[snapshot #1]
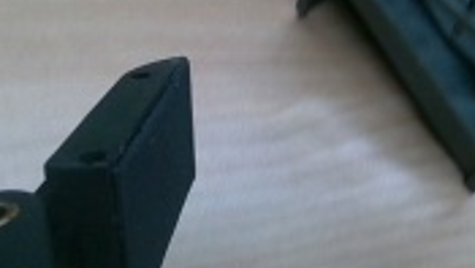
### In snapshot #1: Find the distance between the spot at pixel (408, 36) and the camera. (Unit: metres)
0.191 meters

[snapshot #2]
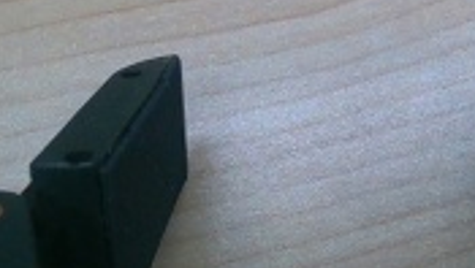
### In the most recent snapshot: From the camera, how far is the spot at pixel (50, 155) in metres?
0.071 meters

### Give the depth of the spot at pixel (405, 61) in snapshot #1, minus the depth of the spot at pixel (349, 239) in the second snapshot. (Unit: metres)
0.090 meters

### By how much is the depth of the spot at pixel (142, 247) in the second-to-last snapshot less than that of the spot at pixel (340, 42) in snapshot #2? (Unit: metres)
0.039 meters

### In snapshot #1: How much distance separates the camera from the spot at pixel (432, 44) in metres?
0.192 meters

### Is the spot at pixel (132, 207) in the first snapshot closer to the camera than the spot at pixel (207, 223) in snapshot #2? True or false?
True

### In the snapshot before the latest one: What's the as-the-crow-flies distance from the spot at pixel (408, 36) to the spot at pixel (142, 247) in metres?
0.138 meters

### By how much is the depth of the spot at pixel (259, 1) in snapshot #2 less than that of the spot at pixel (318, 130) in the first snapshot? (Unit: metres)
0.081 meters

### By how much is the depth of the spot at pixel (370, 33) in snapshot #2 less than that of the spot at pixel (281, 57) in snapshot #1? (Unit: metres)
0.097 meters

